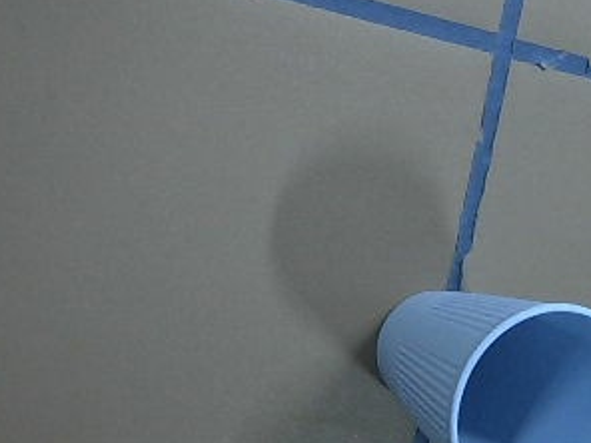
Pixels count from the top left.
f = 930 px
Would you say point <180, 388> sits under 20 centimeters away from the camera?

no

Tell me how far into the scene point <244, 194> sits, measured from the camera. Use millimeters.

~409 millimeters

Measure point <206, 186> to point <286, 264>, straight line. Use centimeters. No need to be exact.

~5 centimeters

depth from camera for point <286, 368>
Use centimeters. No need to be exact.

~42 centimeters

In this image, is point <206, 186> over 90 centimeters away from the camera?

no

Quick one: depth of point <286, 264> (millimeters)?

~418 millimeters

